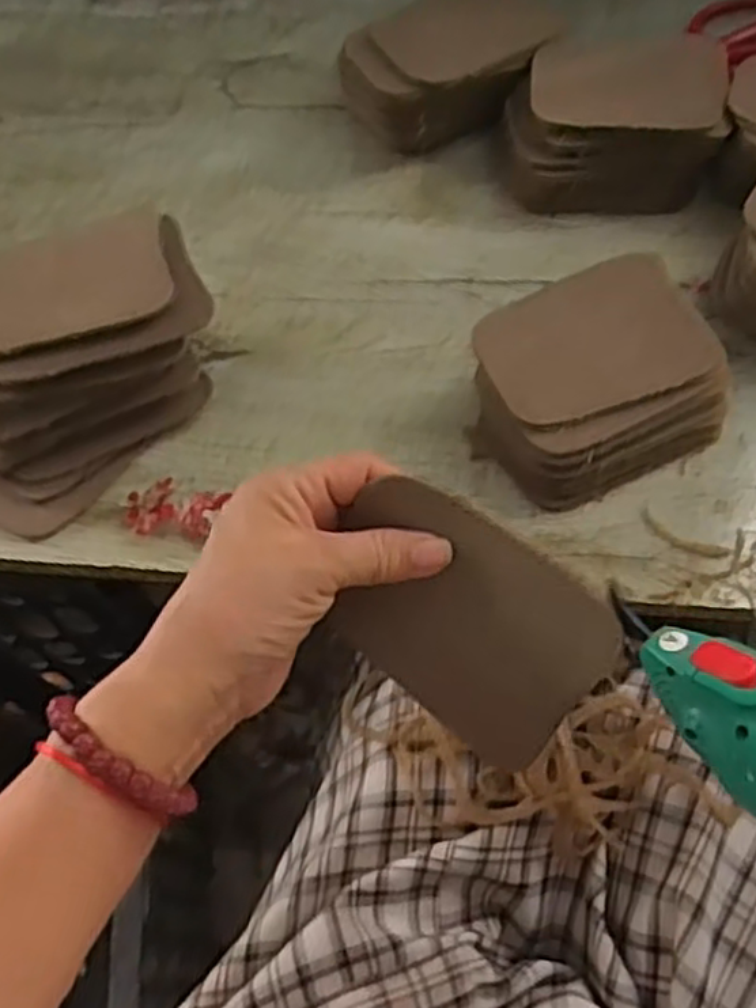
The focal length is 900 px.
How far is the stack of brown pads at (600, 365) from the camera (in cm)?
49.7
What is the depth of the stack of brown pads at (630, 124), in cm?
59.6
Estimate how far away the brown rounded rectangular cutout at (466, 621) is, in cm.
35.3
